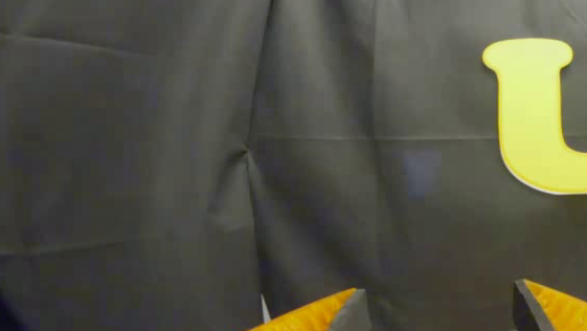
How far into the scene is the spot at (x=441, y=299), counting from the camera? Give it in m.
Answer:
That's 0.599 metres.
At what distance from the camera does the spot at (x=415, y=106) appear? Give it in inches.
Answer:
The depth is 24.1 inches.
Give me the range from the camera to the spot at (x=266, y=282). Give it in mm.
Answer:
That's 848 millimetres.
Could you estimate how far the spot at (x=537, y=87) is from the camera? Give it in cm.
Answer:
About 46.4 centimetres.
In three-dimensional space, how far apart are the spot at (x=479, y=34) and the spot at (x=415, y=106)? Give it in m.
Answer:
They're about 0.217 metres apart.
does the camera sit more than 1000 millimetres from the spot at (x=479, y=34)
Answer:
no
